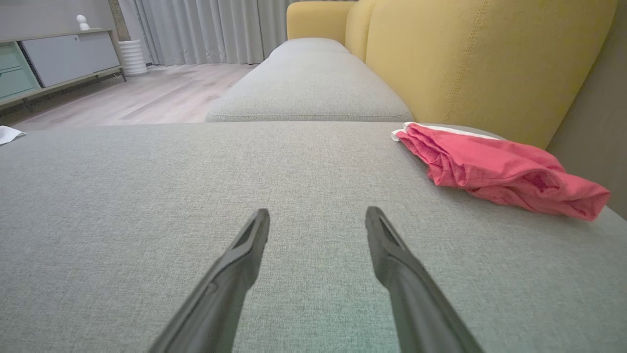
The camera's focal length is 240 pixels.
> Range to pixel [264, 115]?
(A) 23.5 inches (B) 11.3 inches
A
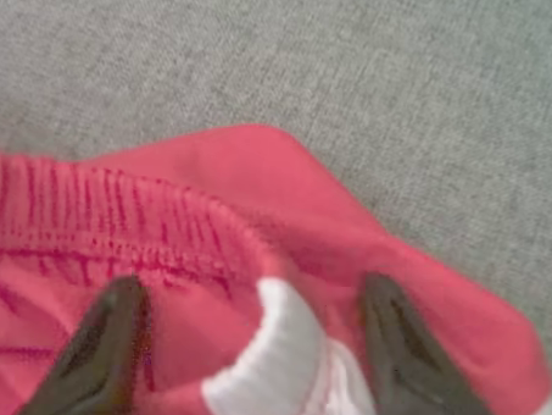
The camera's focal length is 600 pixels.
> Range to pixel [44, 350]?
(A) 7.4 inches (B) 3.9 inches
B
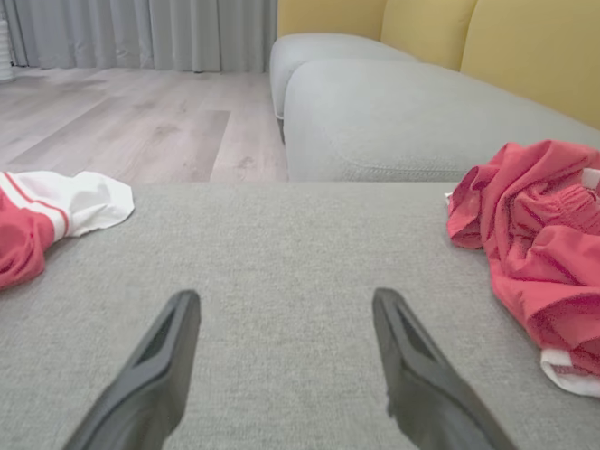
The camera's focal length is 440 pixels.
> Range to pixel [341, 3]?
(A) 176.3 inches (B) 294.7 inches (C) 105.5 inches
C
